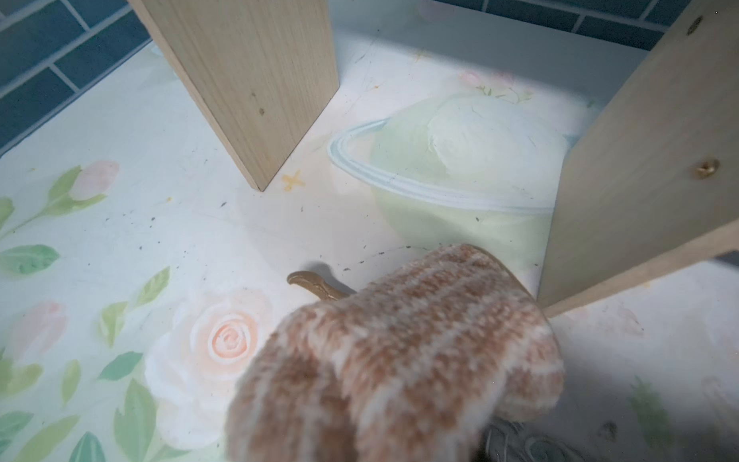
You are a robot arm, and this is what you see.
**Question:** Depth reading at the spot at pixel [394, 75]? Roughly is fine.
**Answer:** 32cm

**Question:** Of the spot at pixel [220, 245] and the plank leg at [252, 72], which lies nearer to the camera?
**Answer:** the plank leg at [252, 72]

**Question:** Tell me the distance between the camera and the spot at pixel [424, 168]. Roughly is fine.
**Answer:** 26cm

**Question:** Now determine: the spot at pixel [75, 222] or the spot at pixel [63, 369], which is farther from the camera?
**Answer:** the spot at pixel [75, 222]

